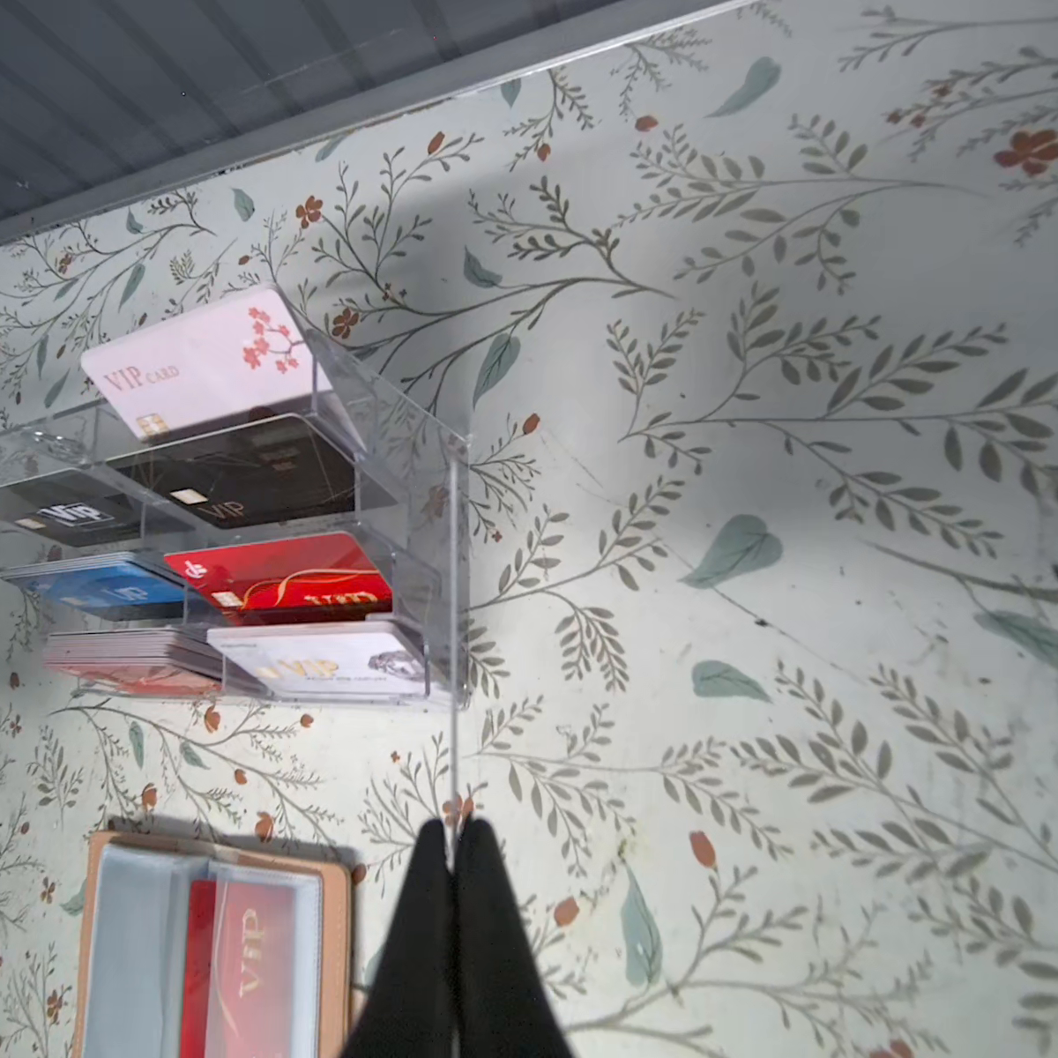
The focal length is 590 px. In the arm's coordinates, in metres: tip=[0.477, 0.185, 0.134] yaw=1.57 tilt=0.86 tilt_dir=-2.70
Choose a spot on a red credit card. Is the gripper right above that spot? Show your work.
Red credit card: pixel (305, 578)
Going straight down, the gripper lands at: (452, 855)
Offset right in the picture ≈ -0.090 m
Offset up in the picture ≈ 0.061 m
Picture right, in the arm's axes = (cos(yaw), sin(yaw)) = (cos(1.57), sin(1.57)) = (0.001, 1.000)
Picture up, in the arm's axes = (-sin(yaw), cos(yaw)) = (-1.000, 0.001)
Move = offset right × picture right + offset up × picture up = -0.090 × (0.001, 1.000) + 0.061 × (-1.000, 0.001) = (-0.061, -0.090) m
Goal = tip + move = (0.477, 0.185) + (-0.061, -0.090) = (0.416, 0.095) m
Length of the move = √((-0.061)² + (-0.090)²) = 0.109 m
Lined up (within 0.02 m)? 0.109 ≥ 0.02, so no
